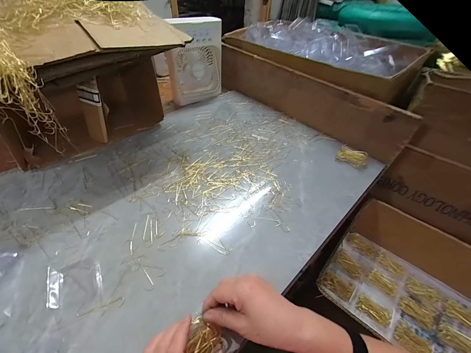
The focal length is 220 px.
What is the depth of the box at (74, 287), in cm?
33.9
